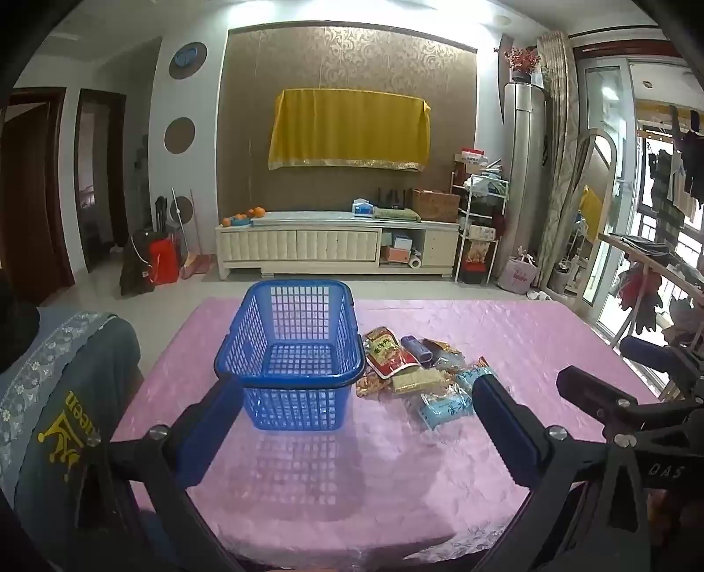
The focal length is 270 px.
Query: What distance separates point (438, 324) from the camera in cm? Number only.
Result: 61.3
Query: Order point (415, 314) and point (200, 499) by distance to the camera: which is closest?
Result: point (200, 499)
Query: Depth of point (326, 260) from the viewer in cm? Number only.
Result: 180.3
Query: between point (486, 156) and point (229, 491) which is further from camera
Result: point (486, 156)
